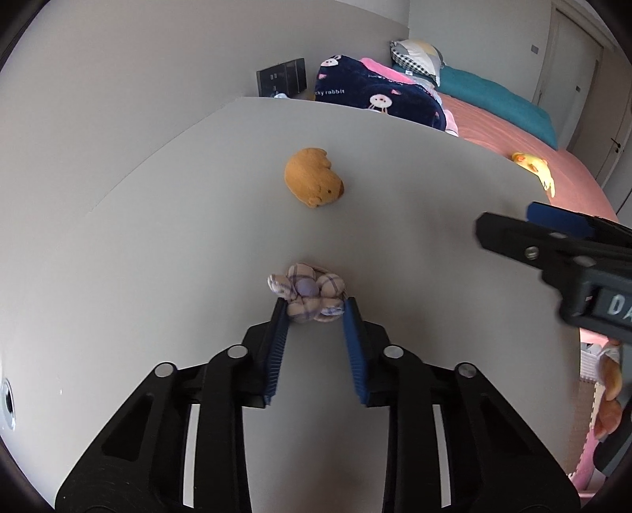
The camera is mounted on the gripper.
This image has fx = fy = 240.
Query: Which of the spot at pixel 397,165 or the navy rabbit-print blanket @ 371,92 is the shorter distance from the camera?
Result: The spot at pixel 397,165.
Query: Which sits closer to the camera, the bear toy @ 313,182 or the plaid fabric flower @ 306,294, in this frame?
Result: The plaid fabric flower.
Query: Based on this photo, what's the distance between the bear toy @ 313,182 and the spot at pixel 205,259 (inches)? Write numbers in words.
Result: Four inches.
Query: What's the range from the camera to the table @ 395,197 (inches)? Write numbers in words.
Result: Seven inches.
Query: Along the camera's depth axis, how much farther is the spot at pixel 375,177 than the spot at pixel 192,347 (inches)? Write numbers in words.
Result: Three inches.
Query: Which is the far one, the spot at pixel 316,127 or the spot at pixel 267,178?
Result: The spot at pixel 316,127.
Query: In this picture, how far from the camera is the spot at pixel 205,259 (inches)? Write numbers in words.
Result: Six inches.
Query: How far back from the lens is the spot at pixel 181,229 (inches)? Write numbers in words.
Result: Seven inches.
